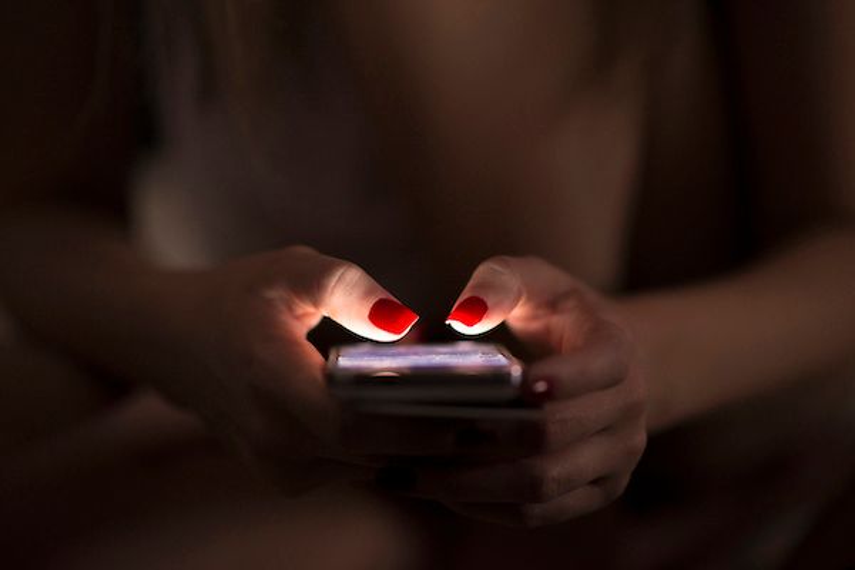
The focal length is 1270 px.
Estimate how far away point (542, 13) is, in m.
0.630
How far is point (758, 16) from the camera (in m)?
0.658
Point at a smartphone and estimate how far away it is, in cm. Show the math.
Location: (425, 375)
Edge pixels: (327, 372), (522, 376)
Span in pixels = √((522 − 327)² + (376 − 372)²) = 195 px
Real span ≈ 6.9 cm
Distance = focal length × real span / span in pixels = 1270 × 6.9 / 195 = 44.9 cm
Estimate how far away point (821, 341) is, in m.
0.651
